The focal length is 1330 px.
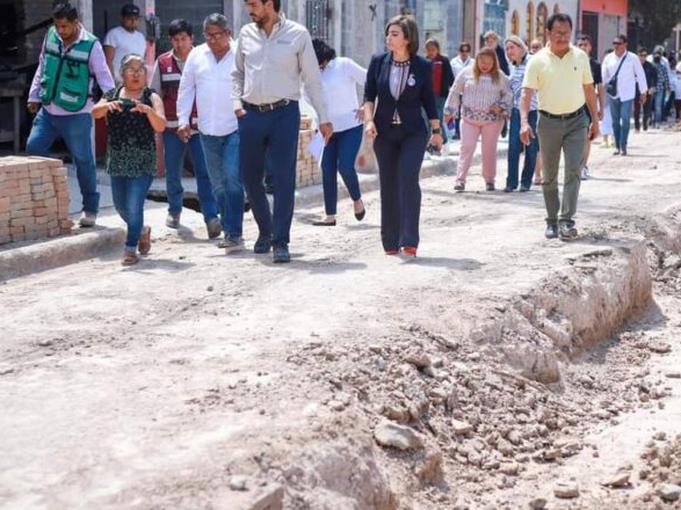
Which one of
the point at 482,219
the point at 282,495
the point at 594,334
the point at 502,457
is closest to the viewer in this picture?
the point at 282,495

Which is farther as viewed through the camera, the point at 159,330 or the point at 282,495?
the point at 159,330

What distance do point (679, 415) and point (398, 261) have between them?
240cm

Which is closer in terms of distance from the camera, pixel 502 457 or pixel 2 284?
pixel 502 457

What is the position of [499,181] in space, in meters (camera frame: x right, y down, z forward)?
(1.81, -0.84, 15.16)

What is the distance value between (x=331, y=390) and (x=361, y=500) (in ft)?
2.55

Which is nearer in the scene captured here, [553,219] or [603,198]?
[553,219]

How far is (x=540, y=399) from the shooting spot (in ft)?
22.8

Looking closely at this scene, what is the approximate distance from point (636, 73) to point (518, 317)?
11.5 metres

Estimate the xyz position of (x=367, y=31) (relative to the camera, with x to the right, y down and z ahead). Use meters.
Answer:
(0.45, -3.74, 22.29)

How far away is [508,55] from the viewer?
14.1m

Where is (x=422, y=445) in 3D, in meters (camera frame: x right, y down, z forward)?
(0.36, 0.82, 5.74)

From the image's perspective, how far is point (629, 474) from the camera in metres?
6.05

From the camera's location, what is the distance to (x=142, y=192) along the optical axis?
9304mm

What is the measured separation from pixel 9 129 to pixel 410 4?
10.3 m

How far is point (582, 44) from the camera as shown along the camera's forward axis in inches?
650

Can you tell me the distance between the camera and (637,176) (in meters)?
14.9

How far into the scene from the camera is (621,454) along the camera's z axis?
21.1ft

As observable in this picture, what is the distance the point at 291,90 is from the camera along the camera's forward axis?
8.78 metres

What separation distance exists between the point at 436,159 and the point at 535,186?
2917 millimetres

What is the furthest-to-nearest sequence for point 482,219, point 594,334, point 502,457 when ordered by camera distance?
point 482,219 > point 594,334 > point 502,457

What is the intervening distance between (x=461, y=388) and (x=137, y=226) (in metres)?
3.49

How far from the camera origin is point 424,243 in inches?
388
